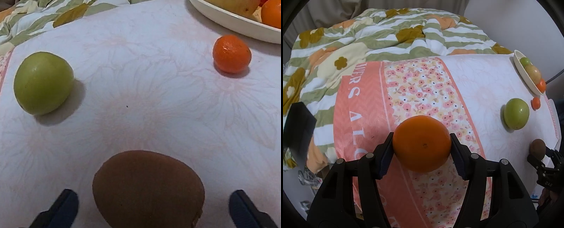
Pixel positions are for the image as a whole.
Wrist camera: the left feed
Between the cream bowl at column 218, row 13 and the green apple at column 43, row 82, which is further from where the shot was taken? cream bowl
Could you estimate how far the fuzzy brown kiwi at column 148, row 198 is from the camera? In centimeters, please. 8.5
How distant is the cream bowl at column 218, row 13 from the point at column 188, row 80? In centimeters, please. 8.6
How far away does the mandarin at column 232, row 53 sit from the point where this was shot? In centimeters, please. 14.5
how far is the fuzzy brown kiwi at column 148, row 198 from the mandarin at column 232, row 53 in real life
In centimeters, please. 13.1
